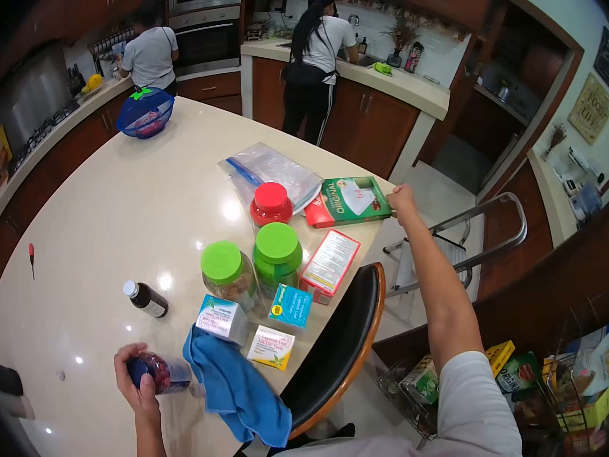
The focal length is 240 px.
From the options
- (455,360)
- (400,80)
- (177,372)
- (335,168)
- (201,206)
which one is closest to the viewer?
(455,360)

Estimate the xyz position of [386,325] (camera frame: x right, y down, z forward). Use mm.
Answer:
(516, 623, 1343)

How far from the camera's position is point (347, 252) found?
0.43 m

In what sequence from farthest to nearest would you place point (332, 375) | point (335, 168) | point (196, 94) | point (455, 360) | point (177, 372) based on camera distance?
point (196, 94) > point (335, 168) > point (332, 375) > point (177, 372) > point (455, 360)

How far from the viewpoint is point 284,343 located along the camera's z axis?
0.905ft

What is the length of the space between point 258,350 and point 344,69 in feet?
5.25

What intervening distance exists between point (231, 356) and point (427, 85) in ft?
7.27

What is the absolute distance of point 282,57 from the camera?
127.0cm

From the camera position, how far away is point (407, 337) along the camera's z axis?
0.80m

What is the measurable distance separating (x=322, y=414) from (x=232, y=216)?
1.446 ft

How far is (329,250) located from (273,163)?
318 mm

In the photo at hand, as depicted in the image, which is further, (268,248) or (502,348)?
(502,348)

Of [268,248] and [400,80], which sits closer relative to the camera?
[268,248]

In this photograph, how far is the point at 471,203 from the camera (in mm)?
1968

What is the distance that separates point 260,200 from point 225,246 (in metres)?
0.11

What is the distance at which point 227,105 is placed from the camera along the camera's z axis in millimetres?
2006

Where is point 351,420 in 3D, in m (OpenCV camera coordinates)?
(0.252, 1.091, 0.984)

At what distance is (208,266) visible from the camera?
29.1cm

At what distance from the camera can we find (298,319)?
0.30 meters

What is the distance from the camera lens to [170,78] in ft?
4.26

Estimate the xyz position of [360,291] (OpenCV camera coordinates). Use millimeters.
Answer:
(112, 126, 447)

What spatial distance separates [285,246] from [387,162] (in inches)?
67.03

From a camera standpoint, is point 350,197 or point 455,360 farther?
point 350,197
